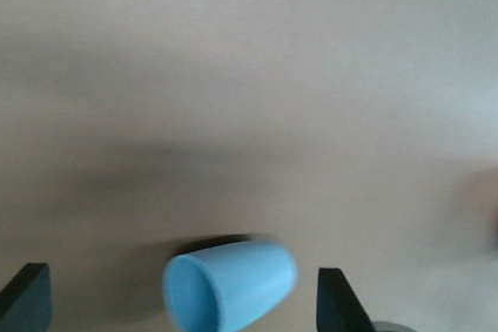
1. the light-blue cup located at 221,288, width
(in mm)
70
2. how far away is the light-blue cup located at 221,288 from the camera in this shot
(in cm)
35.8
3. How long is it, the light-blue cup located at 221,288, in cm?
12.8
